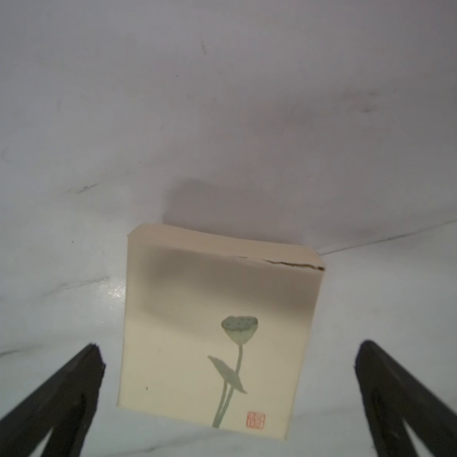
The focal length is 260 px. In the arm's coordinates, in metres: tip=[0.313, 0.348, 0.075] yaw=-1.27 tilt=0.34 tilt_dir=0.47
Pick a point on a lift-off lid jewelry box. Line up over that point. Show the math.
Lift-off lid jewelry box: pixel (216, 336)
Where the gripper would land: (231, 332)
Offset right in the picture ≈ -0.007 m
Offset up in the picture ≈ -0.001 m
Picture right, in the arm's axes = (cos(yaw), sin(yaw)) = (cos(-1.27), sin(-1.27)) = (0.296, -0.955)
Picture up, in the arm's axes = (-sin(yaw), cos(yaw)) = (0.955, 0.296)
Move = offset right × picture right + offset up × picture up = -0.007 × (0.296, -0.955) + (-0.001) × (0.955, 0.296) = (-0.003, 0.006) m
Target = tip + move = (0.313, 0.348) + (-0.003, 0.006) = (0.310, 0.354) m
Distance to move = √((-0.003)² + 0.006²) = 0.007 m
Already lined up (within 0.02 m)? 0.007 < 0.02, so yes
